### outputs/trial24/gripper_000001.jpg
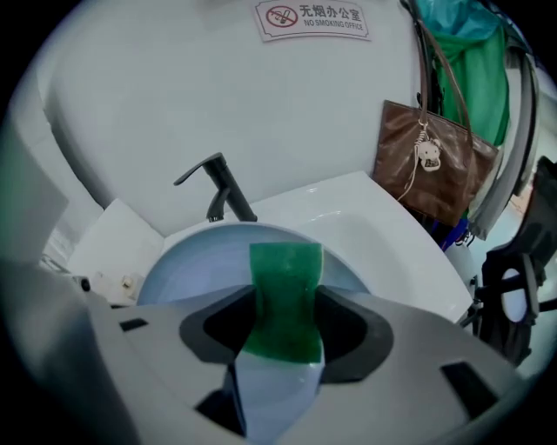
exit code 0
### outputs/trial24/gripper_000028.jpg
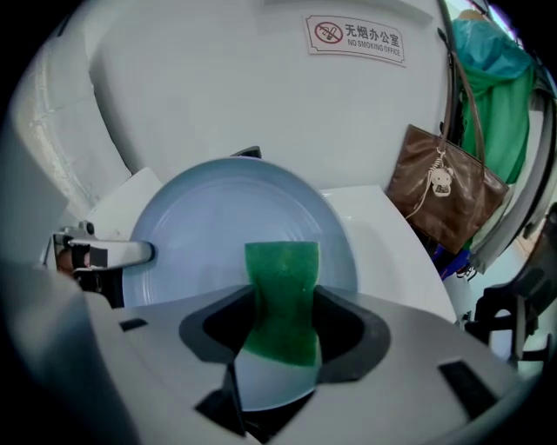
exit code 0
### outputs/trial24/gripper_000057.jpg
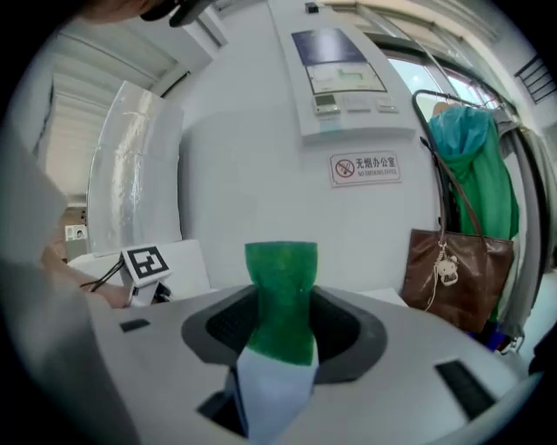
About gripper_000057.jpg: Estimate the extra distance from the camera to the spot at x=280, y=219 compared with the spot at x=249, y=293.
14.7 inches
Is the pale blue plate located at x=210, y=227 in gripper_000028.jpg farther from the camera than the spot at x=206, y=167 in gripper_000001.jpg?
no
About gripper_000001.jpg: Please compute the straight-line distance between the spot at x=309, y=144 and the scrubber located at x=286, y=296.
13.2 inches
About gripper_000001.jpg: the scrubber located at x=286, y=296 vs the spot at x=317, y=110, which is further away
the spot at x=317, y=110
